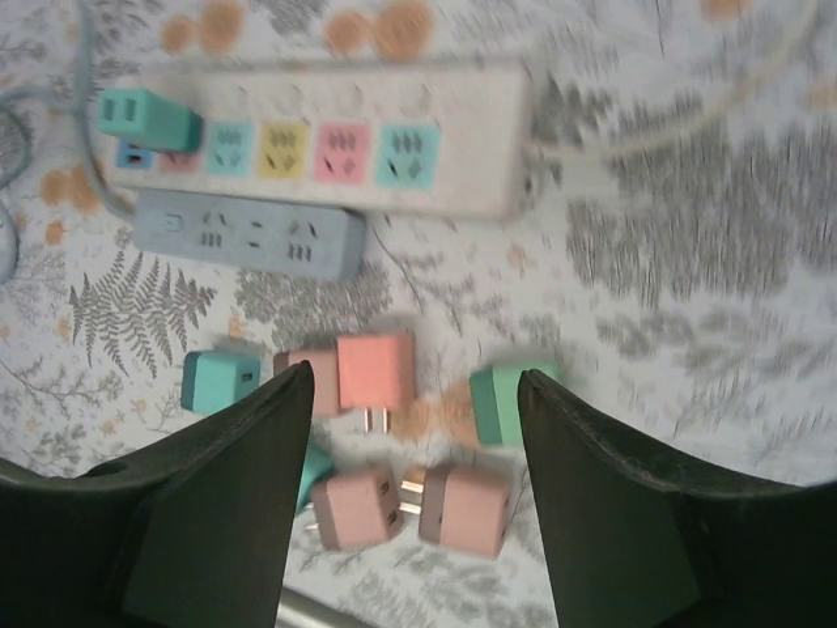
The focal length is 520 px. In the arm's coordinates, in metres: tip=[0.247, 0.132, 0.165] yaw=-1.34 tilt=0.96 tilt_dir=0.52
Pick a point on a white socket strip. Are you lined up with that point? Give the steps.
White socket strip: pixel (432, 98)
Spot straight below the gripper: (521, 355)
Offset right in the picture: about -0.040 m
Offset up in the picture: about 0.139 m
Picture right, in the arm's axes = (cos(yaw), sin(yaw)) = (cos(-1.34), sin(-1.34)) = (0.229, -0.973)
Picture up, in the arm's axes = (-sin(yaw), cos(yaw)) = (0.973, 0.229)
Move = offset right * picture right + offset up * picture up = -0.040 * (0.229, -0.973) + 0.139 * (0.973, 0.229) = (0.126, 0.071) m
New position = tip + move = (0.247, 0.132) + (0.126, 0.071) = (0.373, 0.203) m
Distance to move = sqrt(0.126^2 + 0.071^2) = 0.145 m
Lined up (within 0.02 m)? 0.145 >= 0.02, so no
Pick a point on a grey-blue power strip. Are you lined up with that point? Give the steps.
Grey-blue power strip: pixel (249, 233)
Spot straight below the gripper: (521, 355)
Offset right in the picture: about -0.166 m
Offset up in the picture: about 0.075 m
Picture right, in the arm's axes = (cos(yaw), sin(yaw)) = (cos(-1.34), sin(-1.34)) = (0.229, -0.973)
Picture up, in the arm's axes = (-sin(yaw), cos(yaw)) = (0.973, 0.229)
Move = offset right * picture right + offset up * picture up = -0.166 * (0.229, -0.973) + 0.075 * (0.973, 0.229) = (0.035, 0.179) m
New position = tip + move = (0.247, 0.132) + (0.035, 0.179) = (0.282, 0.311) m
Distance to move = sqrt(0.035^2 + 0.179^2) = 0.182 m
Lined up (within 0.02 m)? 0.182 >= 0.02, so no
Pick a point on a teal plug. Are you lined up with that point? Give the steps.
Teal plug: pixel (147, 121)
Spot straight below the gripper: (521, 355)
Offset right in the picture: about -0.201 m
Offset up in the picture: about 0.136 m
Picture right, in the arm's axes = (cos(yaw), sin(yaw)) = (cos(-1.34), sin(-1.34)) = (0.229, -0.973)
Picture up, in the arm's axes = (-sin(yaw), cos(yaw)) = (0.973, 0.229)
Move = offset right * picture right + offset up * picture up = -0.201 * (0.229, -0.973) + 0.136 * (0.973, 0.229) = (0.086, 0.227) m
New position = tip + move = (0.247, 0.132) + (0.086, 0.227) = (0.333, 0.359) m
Distance to move = sqrt(0.086^2 + 0.227^2) = 0.243 m
Lined up (within 0.02 m)? 0.243 >= 0.02, so no
